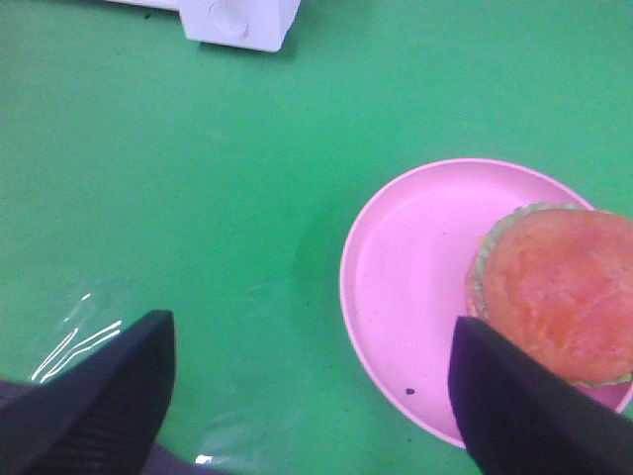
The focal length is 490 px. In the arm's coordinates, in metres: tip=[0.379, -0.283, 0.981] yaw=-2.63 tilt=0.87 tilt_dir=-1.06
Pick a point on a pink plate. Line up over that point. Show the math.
Pink plate: pixel (405, 267)
Going straight down, the gripper lands at: (308, 442)
Error right in the picture: about 0.073 m
Error up in the picture: about 0.120 m
Picture right, in the arm's axes = (cos(yaw), sin(yaw)) = (cos(-2.63), sin(-2.63)) = (-0.872, -0.490)
Picture up, in the arm's axes = (-sin(yaw), cos(yaw)) = (0.490, -0.872)
Move = error right * picture right + error up * picture up = 0.073 * (-0.872, -0.490) + 0.120 * (0.490, -0.872) = (-0.005, -0.140) m
New position = tip + move = (0.379, -0.283) + (-0.005, -0.140) = (0.374, -0.423) m
Length of the move = sqrt((-0.005)^2 + (-0.140)^2) = 0.140 m
Already lined up (within 0.02 m)? 0.140 >= 0.02, so no
